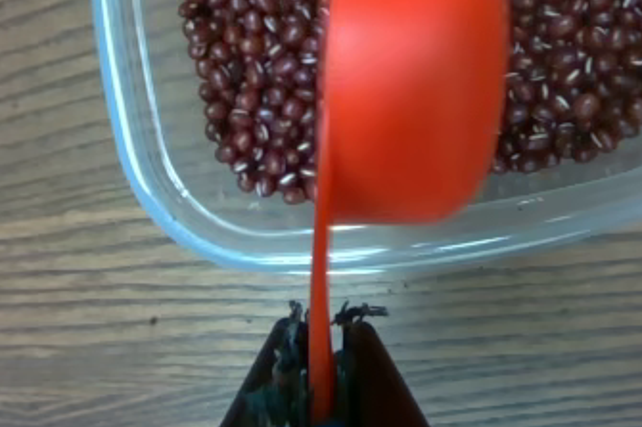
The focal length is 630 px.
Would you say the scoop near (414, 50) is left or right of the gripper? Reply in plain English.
The side of the gripper that the scoop near (414, 50) is on is the right.

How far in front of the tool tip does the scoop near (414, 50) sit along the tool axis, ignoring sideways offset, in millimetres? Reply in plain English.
The remaining forward travel before the fingers are even with the scoop near (414, 50) is 17 millimetres.

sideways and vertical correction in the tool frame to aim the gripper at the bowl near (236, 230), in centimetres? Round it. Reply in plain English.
The sideways and vertical offset from the gripper's axis to the bowl near (236, 230) is 3 centimetres to the left and 2 centimetres down.

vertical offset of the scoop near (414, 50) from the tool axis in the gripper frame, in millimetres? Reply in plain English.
The up/down offset of the scoop near (414, 50) from the tool axis, in the gripper frame, is 42 millimetres up.

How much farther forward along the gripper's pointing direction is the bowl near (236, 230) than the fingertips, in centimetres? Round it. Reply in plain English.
The along-axis distance from the fingertips to the bowl near (236, 230) works out to 6 centimetres.

